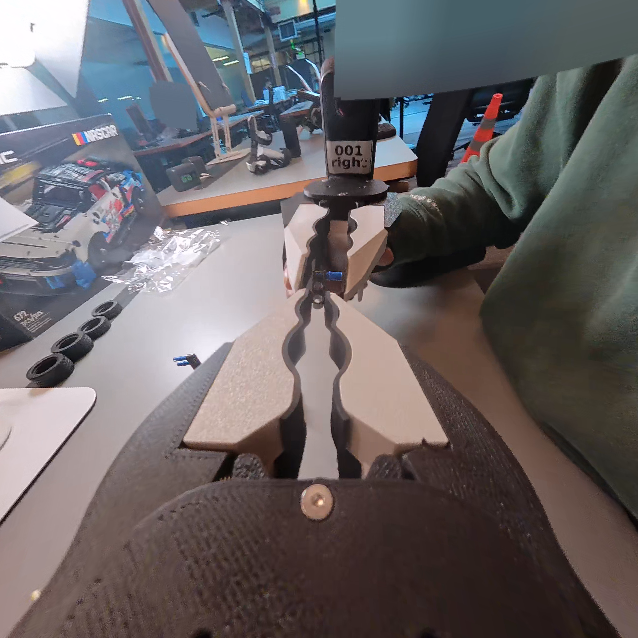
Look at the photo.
Distance of the spot at pixel <366, 363> relative to the grey bench seen at <214, 310>?
=> ~37.6 cm
80 cm — is the car-printed box seen at <62, 221> closer than that to the camera?
=> yes
What is the depth value of the spot at pixel <277, 106>?
=> Approximately 144.6 cm.
I'd like the distance from the camera to the spot at pixel <366, 363>.
=> The camera is 8.8 cm from the spot at pixel <366, 363>.
Judging from the image, how far is the car-printed box seen at <62, 221> from the spot at pixel <199, 4>?
=> About 713.6 cm.
Next, the distance between the spot at pixel <11, 155> and the spot at pixel <168, 453>.
=> Around 62.8 cm, point to point.
If I'm looking through this camera, how far away is the grey bench seen at <214, 310>?
=> Looks like 41.8 cm.
Is the spot at pixel <199, 4> more than 1000 cm from where the picture was taken?
=> no
